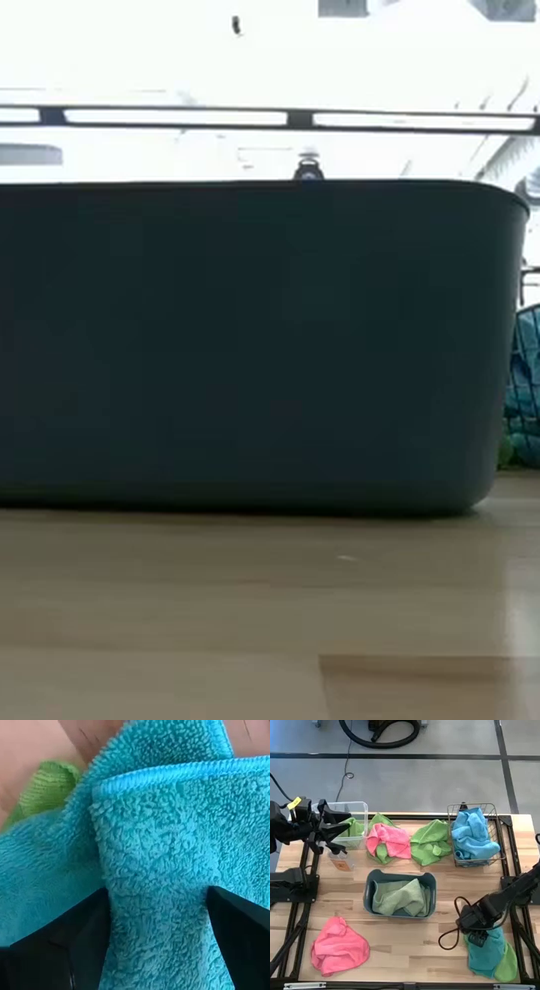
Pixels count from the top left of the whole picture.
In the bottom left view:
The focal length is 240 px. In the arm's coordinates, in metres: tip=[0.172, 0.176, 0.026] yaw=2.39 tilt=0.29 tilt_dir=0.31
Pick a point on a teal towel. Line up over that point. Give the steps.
Teal towel: at (181, 862)
Where the gripper would land: (163, 896)
Error right in the image ~ 0.006 m
Error up in the image ~ 0.017 m
Image right, in the arm's axes = (cos(yaw), sin(yaw)) = (cos(2.39), sin(2.39)) = (-0.731, 0.683)
Image up, in the arm's axes = (-sin(yaw), cos(yaw)) = (-0.683, -0.731)
Move = error right * image right + error up * image up = 0.006 * (-0.731, 0.683) + 0.017 * (-0.683, -0.731) = (-0.016, -0.008) m
Target = tip + move = (0.172, 0.176) + (-0.016, -0.008) = (0.156, 0.168) m
Distance to move = sqrt((-0.016)**2 + (-0.008)**2) = 0.018 m
Lined up already (within 0.02 m)? 0.018 < 0.02, so yes
